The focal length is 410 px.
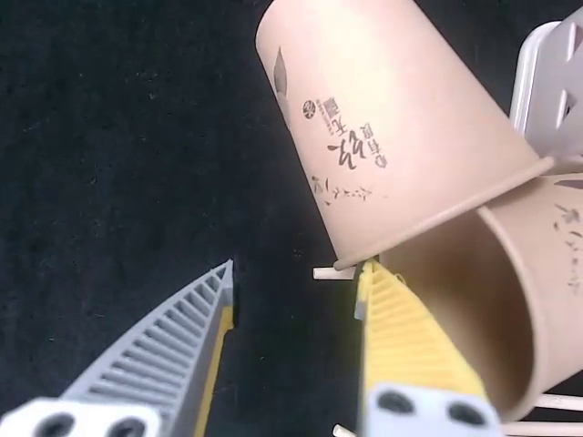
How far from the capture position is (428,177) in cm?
11.6

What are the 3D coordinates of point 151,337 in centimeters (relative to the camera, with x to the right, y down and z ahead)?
(-2.8, 2.7, 9.1)

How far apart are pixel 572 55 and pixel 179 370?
6.81 inches

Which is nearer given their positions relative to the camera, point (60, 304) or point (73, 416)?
point (73, 416)

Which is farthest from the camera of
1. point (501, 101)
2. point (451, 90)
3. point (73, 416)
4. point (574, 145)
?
point (501, 101)

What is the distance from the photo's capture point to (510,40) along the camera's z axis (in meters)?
0.185

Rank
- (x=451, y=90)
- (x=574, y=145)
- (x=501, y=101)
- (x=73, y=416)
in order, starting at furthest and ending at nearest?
1. (x=501, y=101)
2. (x=574, y=145)
3. (x=451, y=90)
4. (x=73, y=416)

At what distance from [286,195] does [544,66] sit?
0.388ft

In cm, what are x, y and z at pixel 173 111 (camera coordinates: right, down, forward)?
(-4.5, -4.3, 17.5)

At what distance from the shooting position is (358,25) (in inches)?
4.98

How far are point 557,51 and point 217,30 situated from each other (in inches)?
5.42

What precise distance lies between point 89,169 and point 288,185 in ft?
0.271

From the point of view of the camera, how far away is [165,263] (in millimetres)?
172

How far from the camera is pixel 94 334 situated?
169mm

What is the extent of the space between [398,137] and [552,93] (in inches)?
3.42

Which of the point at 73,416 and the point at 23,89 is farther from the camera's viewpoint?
the point at 23,89

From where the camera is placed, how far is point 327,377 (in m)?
0.174

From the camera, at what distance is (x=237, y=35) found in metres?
0.179

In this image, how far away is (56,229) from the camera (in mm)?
170

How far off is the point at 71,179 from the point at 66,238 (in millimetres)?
24

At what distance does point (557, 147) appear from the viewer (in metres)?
0.160

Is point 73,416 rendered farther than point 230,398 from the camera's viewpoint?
No

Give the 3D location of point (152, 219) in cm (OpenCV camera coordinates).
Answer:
(-5.3, 0.3, 17.3)
